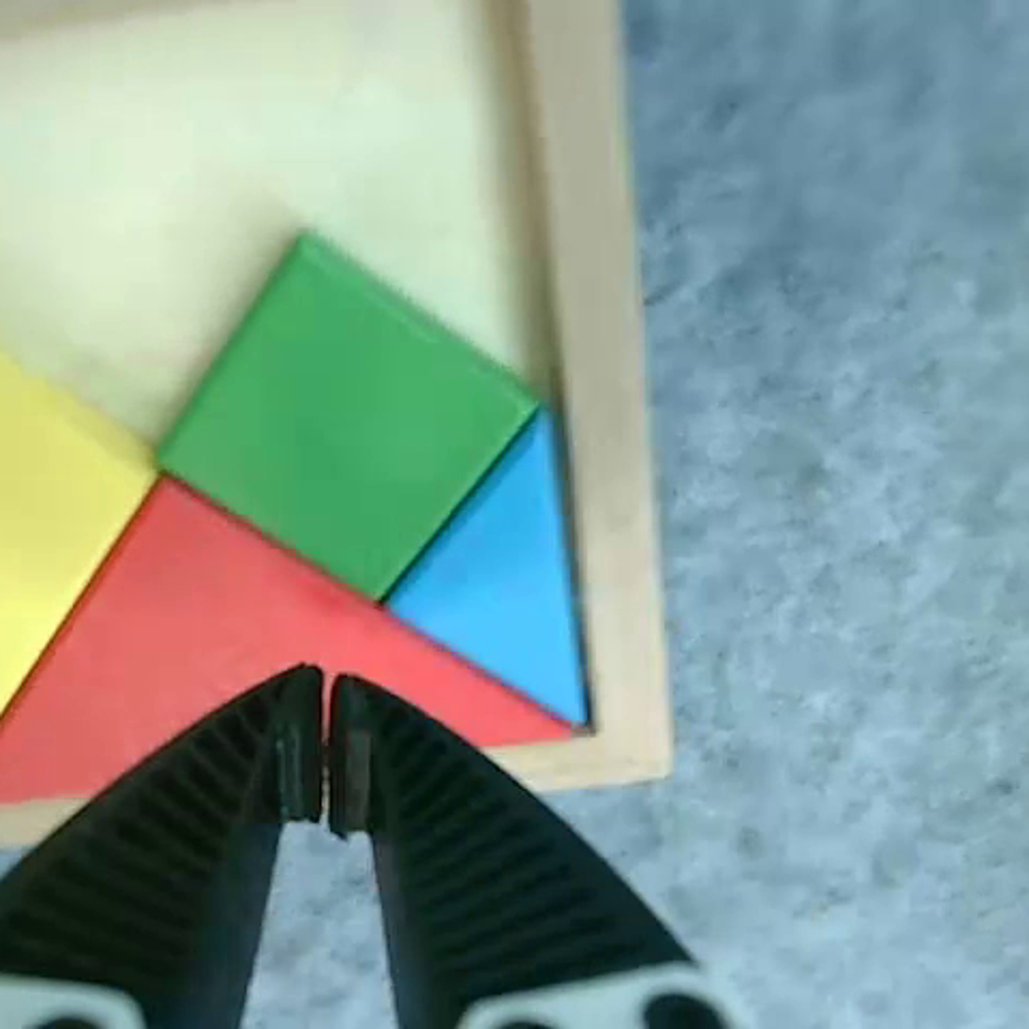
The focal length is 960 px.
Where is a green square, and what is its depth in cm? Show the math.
Location: (348, 419)
Opposite edges: (228, 343), (457, 505)
Span in pixels = √((457 − 228)² + (505 − 343)²) = 281 px
Physical span ≈ 3.5 cm
Distance = focal length × physical span / span in pixels = 960 × 3.5 / 281 = 12.0 cm
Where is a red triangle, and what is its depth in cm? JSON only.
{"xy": [196, 609], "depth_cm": 13.0}
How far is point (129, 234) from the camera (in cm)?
11.8
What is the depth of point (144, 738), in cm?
14.0
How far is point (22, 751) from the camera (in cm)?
14.2
